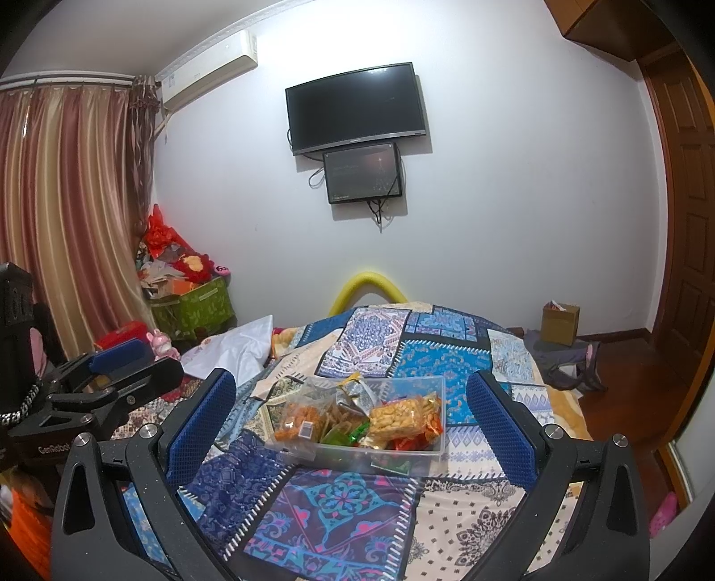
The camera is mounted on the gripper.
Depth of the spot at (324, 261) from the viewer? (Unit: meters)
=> Around 1.61 metres
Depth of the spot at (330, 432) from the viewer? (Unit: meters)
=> Around 0.38 metres
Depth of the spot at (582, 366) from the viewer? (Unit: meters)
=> Around 0.96 metres
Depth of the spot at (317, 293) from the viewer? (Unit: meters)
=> Around 1.70 metres
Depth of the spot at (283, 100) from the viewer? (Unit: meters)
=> Around 1.32 metres
